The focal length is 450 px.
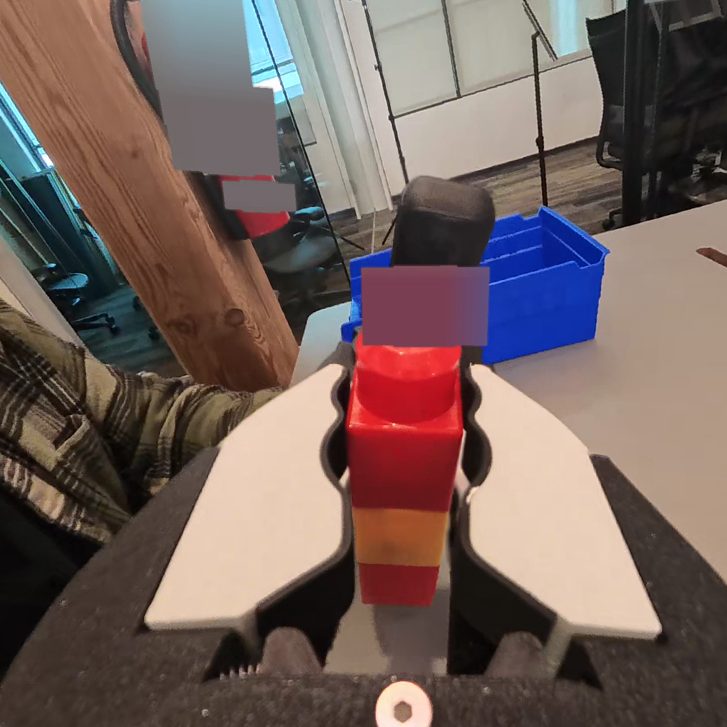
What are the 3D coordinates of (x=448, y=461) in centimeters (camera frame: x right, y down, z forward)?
(2.3, 2.7, 11.5)

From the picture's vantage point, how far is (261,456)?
3.61 inches

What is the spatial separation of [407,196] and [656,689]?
0.639 feet

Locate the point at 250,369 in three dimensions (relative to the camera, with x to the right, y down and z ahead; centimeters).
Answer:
(-21.4, 2.2, 90.2)

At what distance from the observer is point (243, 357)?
2.913ft

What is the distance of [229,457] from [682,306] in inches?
22.36

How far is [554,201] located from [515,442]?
155.27 inches

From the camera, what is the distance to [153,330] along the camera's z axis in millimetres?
3551

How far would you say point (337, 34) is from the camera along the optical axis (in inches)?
169.19

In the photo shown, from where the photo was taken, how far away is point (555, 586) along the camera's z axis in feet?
0.201

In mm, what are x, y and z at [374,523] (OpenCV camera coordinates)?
(4, 50, 134)

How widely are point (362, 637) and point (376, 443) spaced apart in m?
0.239

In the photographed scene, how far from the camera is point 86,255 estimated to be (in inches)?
159.60

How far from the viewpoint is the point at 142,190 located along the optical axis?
2.478 ft

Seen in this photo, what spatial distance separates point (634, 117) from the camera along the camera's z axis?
1.149 metres

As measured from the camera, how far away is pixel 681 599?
58 millimetres
